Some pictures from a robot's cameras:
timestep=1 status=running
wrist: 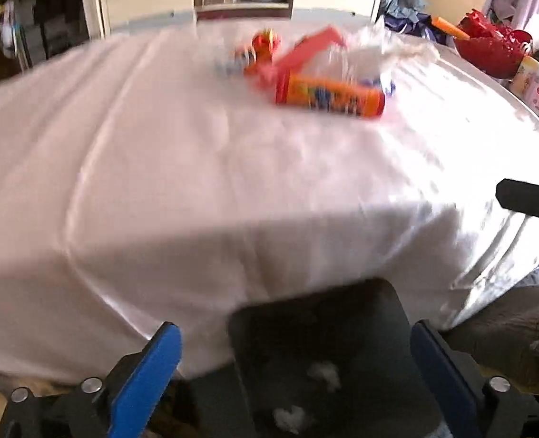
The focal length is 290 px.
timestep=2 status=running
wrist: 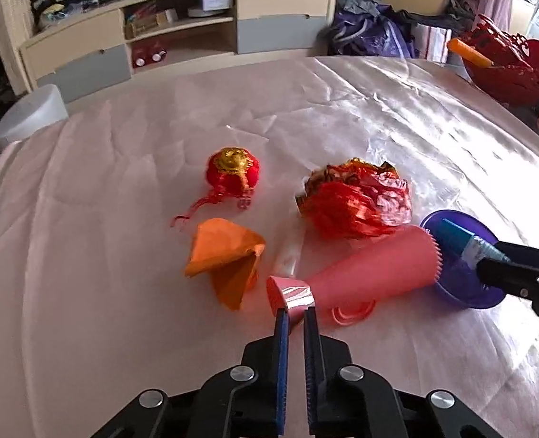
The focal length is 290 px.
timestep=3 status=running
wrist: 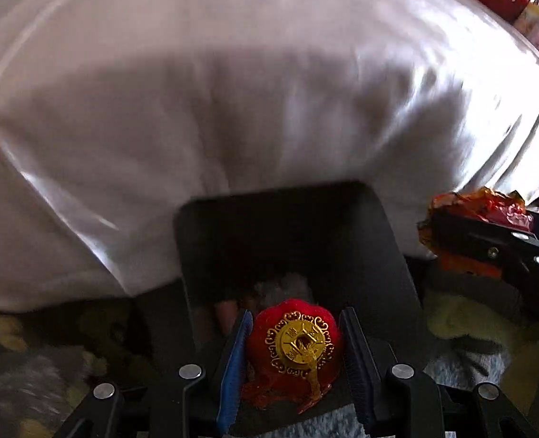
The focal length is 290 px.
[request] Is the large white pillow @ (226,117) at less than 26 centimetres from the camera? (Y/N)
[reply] Y
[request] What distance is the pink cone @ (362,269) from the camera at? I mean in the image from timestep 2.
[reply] 13.3 centimetres
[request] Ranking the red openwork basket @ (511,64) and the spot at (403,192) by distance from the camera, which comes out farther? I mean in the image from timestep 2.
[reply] The red openwork basket @ (511,64)
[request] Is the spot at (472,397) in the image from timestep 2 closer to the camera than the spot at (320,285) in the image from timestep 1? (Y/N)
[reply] Y
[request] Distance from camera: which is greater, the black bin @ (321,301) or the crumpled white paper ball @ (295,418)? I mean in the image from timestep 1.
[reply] The black bin
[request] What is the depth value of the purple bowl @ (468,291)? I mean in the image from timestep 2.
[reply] 15.0 centimetres
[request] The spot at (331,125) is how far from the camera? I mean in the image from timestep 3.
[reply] 18.1 centimetres
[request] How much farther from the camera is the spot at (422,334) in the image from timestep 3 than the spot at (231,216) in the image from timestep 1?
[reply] 4.7 centimetres
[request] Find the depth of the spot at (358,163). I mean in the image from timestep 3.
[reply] 23.8 centimetres
